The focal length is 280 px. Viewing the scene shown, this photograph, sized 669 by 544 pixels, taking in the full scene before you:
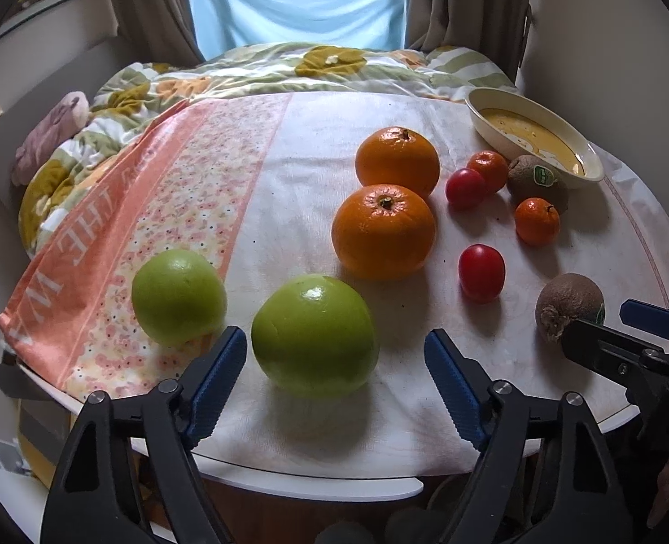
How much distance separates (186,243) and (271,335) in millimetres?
128

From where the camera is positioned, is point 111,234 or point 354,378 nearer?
point 354,378

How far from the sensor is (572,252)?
0.170 m

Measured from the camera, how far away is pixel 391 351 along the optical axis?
0.461ft

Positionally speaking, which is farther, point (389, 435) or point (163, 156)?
point (163, 156)

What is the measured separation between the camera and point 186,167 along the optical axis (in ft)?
0.767

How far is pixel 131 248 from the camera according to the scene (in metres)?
0.183

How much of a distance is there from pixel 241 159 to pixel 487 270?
0.733 ft

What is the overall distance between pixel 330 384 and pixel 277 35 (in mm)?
1628

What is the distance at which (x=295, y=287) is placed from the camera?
109mm

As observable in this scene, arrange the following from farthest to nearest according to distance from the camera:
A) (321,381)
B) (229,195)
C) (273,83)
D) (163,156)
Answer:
(273,83), (163,156), (229,195), (321,381)

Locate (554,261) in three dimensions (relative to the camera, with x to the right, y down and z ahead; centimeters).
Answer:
(17.4, -0.6, 16.7)

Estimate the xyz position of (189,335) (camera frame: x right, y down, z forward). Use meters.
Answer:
(-0.072, 0.032, 0.120)

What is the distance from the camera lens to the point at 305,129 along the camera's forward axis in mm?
258

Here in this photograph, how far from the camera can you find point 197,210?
200 millimetres

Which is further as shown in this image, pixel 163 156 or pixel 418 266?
pixel 163 156

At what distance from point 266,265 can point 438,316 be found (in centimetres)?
10.9

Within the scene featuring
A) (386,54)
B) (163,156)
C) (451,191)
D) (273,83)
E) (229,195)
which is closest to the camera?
(451,191)

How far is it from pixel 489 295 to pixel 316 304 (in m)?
0.103

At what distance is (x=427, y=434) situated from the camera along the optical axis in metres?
0.114

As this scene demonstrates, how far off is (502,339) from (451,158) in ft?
0.567

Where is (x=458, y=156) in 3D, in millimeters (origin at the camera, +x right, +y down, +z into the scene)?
(120, -110, 231)

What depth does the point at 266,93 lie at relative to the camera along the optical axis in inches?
26.50
